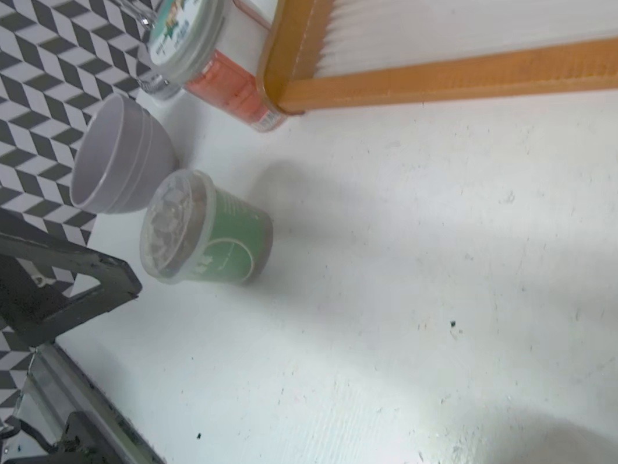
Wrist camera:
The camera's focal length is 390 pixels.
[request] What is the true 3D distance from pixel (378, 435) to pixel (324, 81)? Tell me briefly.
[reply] Roughly 214 mm.
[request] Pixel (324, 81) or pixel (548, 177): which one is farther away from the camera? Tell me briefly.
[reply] Pixel (324, 81) is deeper.
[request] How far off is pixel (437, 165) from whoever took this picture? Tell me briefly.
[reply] Pixel (437, 165) sits about 221 mm away.
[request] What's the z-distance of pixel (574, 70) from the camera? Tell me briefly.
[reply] Around 151 mm.
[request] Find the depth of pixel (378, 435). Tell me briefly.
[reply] Close to 204 mm.
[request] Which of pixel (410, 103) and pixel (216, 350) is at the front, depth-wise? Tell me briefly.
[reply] Looks like pixel (410, 103).
